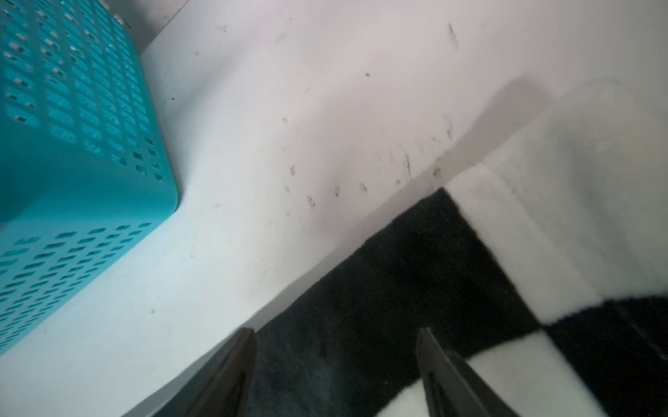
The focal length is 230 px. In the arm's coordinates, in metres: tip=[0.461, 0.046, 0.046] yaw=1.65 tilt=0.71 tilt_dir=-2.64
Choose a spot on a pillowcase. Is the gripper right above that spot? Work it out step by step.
Pillowcase: pixel (416, 260)
Where the gripper would land: (351, 323)
Gap right in the image ≈ 0.031 m
Gap up in the image ≈ 0.030 m
Image right, in the arm's axes = (cos(yaw), sin(yaw)) = (cos(1.65), sin(1.65)) = (-0.079, 0.997)
Image up, in the arm's axes = (-sin(yaw), cos(yaw)) = (-0.997, -0.079)
Move = gap right · image right + gap up · image up = 0.031 · (-0.079, 0.997) + 0.030 · (-0.997, -0.079) = (-0.032, 0.029) m
Goal = tip + move = (0.461, 0.046) + (-0.032, 0.029) = (0.429, 0.075) m
Distance to move = √((-0.032)² + 0.029²) = 0.043 m
Lined up (within 0.02 m)? 0.043 ≥ 0.02, so no
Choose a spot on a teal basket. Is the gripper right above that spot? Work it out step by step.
Teal basket: pixel (72, 127)
Where the gripper would land: (351, 323)
Gap right in the image ≈ -0.132 m
Gap up in the image ≈ 0.092 m
Image right, in the arm's axes = (cos(yaw), sin(yaw)) = (cos(1.65), sin(1.65)) = (-0.079, 0.997)
Image up, in the arm's axes = (-sin(yaw), cos(yaw)) = (-0.997, -0.079)
Move = gap right · image right + gap up · image up = -0.132 · (-0.079, 0.997) + 0.092 · (-0.997, -0.079) = (-0.081, -0.139) m
Goal = tip + move = (0.461, 0.046) + (-0.081, -0.139) = (0.380, -0.093) m
Distance to move = √((-0.081)² + (-0.139)²) = 0.161 m
Lined up (within 0.02 m)? 0.161 ≥ 0.02, so no
